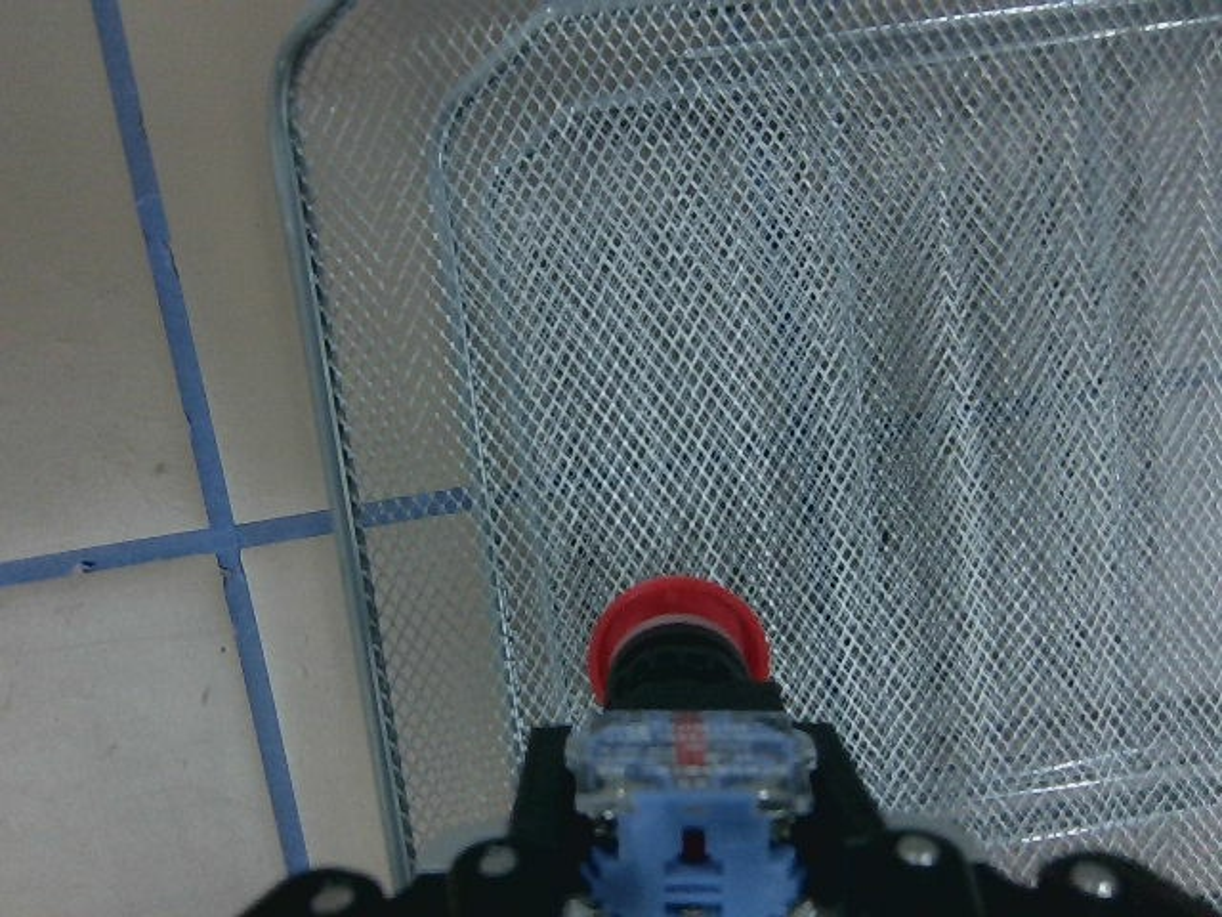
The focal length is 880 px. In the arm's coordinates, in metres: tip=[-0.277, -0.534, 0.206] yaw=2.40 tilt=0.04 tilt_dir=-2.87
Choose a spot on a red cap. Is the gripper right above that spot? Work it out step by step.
Red cap: pixel (669, 600)
Going straight down, the gripper lands at: (681, 784)
Error right in the image: about 0.000 m
Error up in the image: about 0.025 m
Image right, in the arm's axes = (cos(yaw), sin(yaw)) = (cos(2.40), sin(2.40)) = (-0.737, 0.675)
Image up, in the arm's axes = (-sin(yaw), cos(yaw)) = (-0.675, -0.737)
Move = error right * image right + error up * image up = 0.000 * (-0.737, 0.675) + 0.025 * (-0.675, -0.737) = (-0.017, -0.018) m
Goal = tip + move = (-0.277, -0.534) + (-0.017, -0.018) = (-0.294, -0.552) m
Length of the move = sqrt((-0.017)^2 + (-0.018)^2) = 0.025 m
Lined up (within 0.02 m)? 0.025 >= 0.02, so no
